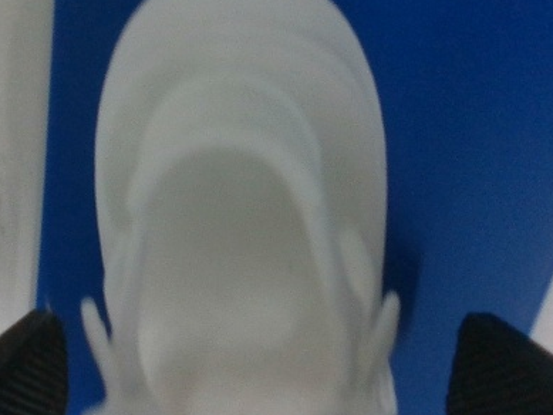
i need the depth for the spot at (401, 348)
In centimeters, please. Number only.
13.4
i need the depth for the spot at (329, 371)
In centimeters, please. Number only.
12.9
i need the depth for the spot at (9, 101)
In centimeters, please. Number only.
11.3
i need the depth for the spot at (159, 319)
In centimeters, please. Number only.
12.4
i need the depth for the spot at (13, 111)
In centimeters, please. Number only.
11.4
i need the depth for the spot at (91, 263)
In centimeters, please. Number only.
12.5
